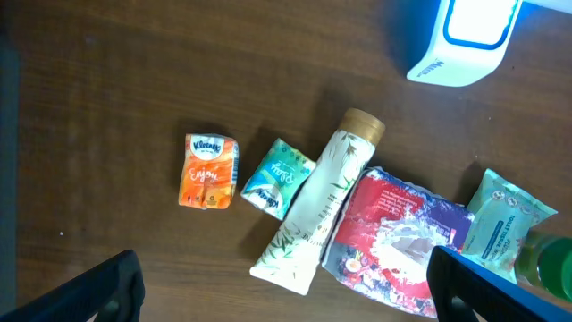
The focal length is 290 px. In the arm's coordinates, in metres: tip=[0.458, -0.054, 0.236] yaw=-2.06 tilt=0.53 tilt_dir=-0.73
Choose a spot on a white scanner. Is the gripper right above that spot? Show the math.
White scanner: pixel (465, 40)
Going straight down, the gripper lands at: (258, 203)
Error right in the picture ≈ 0.215 m
Error up in the picture ≈ 0.175 m
Picture right, in the arm's axes = (cos(yaw), sin(yaw)) = (cos(-2.06), sin(-2.06)) = (-0.470, -0.883)
Picture up, in the arm's axes = (-sin(yaw), cos(yaw)) = (0.883, -0.470)
Move = error right × picture right + error up × picture up = 0.215 × (-0.470, -0.883) + 0.175 × (0.883, -0.470) = (0.053, -0.272) m
Target = tip + move = (0.458, -0.054) + (0.053, -0.272) = (0.511, -0.326) m
Length of the move = √(0.053² + (-0.272)²) = 0.277 m
Lined up (within 0.02 m)? 0.277 ≥ 0.02, so no
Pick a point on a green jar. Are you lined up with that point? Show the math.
Green jar: pixel (554, 269)
Going straight down, the gripper lands at: (258, 203)
Error right in the picture ≈ 0.305 m
Error up in the picture ≈ -0.064 m
Picture right, in the arm's axes = (cos(yaw), sin(yaw)) = (cos(-2.06), sin(-2.06)) = (-0.470, -0.883)
Picture up, in the arm's axes = (-sin(yaw), cos(yaw)) = (0.883, -0.470)
Move = error right × picture right + error up × picture up = 0.305 × (-0.470, -0.883) + (-0.064) × (0.883, -0.470) = (-0.200, -0.239) m
Target = tip + move = (0.458, -0.054) + (-0.200, -0.239) = (0.258, -0.293) m
Length of the move = √((-0.200)² + (-0.239)²) = 0.312 m
Lined up (within 0.02 m)? 0.312 ≥ 0.02, so no
